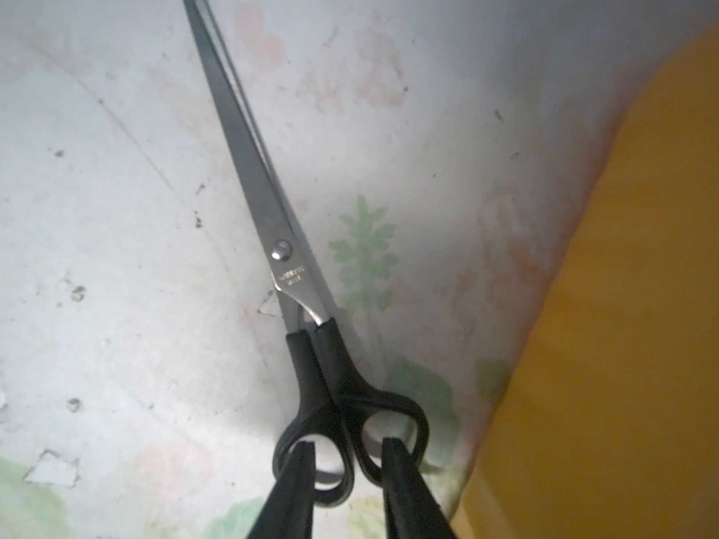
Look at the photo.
Is the tool tip left of the long scissors at x=279, y=233? no
How deep is the long scissors at x=279, y=233 relative to the fingertips, in the gripper's pointing direction (centimetres)? No need to be exact. Spell it out. three centimetres
In the picture from the camera on the wrist, what's the up/down difference between the long scissors at x=279, y=233 and the gripper's direction line (centimetres)? No need to be exact. Spell it out. up by six centimetres
